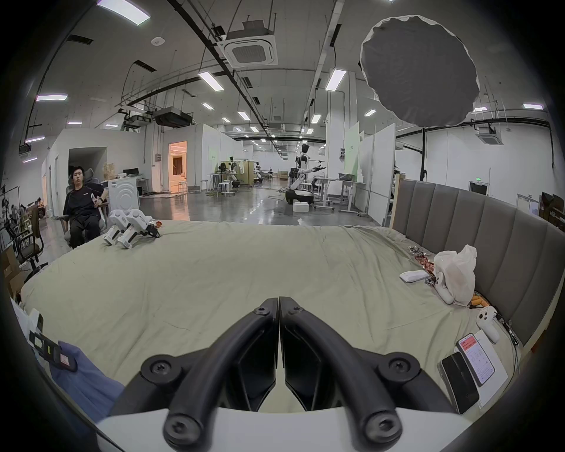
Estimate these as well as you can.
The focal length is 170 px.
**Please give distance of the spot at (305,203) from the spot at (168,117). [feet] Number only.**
20.4

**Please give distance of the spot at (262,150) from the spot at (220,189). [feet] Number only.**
8.6

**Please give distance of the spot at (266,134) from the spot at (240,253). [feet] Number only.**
24.4

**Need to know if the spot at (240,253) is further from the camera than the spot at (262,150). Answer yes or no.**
No

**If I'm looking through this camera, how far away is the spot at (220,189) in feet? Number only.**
18.9

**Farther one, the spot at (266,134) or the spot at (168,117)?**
spot at (266,134)

